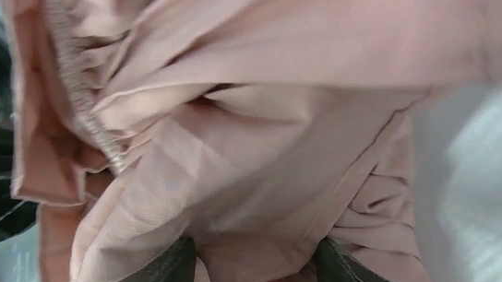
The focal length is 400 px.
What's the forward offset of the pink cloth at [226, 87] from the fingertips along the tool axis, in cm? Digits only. 3.1
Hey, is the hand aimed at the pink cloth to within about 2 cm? No
